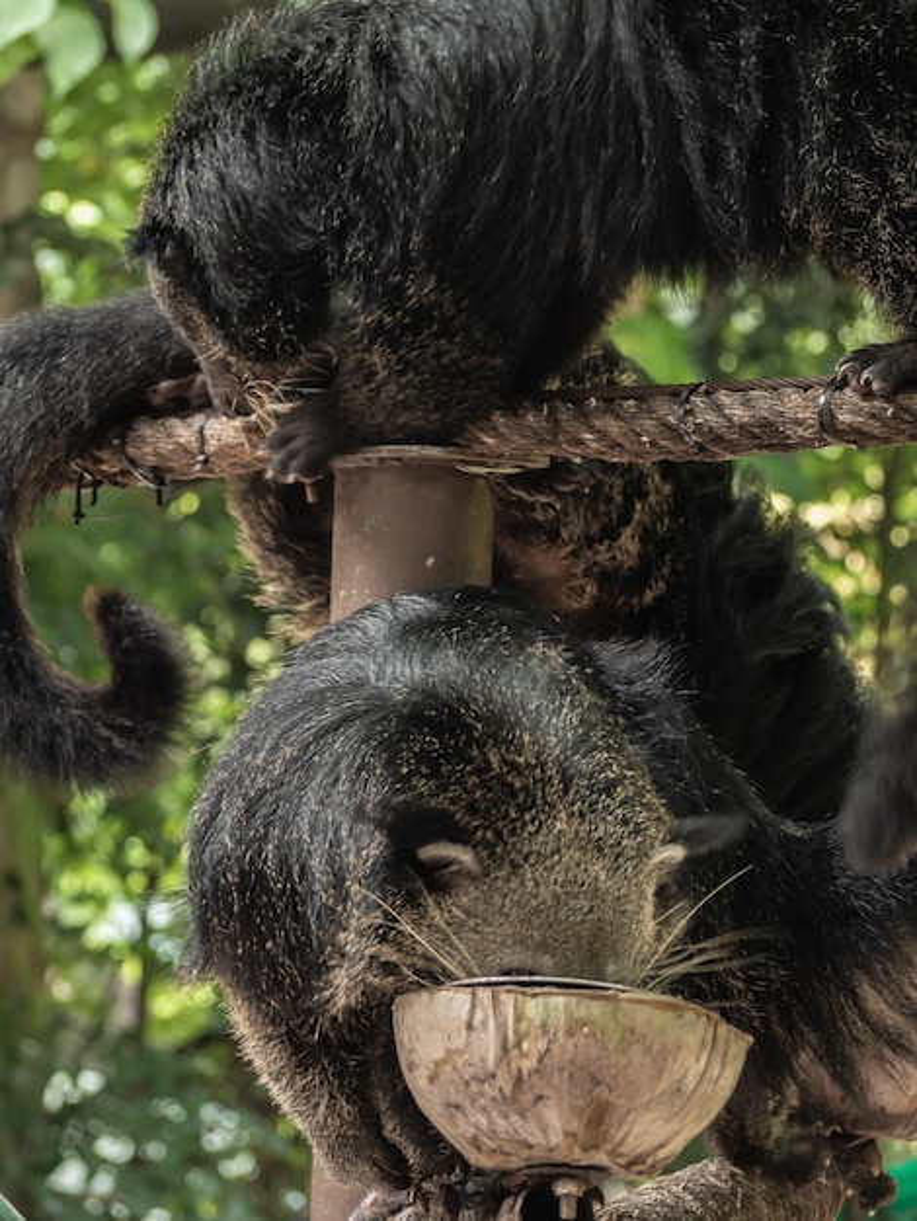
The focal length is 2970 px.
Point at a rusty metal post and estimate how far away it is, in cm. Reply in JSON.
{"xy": [387, 558], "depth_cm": 140.4}
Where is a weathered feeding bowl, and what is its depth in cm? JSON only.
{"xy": [566, 1073], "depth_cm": 109.6}
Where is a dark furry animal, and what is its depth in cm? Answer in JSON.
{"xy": [648, 591], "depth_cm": 153.4}
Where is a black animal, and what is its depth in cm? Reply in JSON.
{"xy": [529, 870], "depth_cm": 121.1}
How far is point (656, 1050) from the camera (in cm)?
110.1
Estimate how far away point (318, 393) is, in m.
1.46
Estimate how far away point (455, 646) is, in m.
1.29
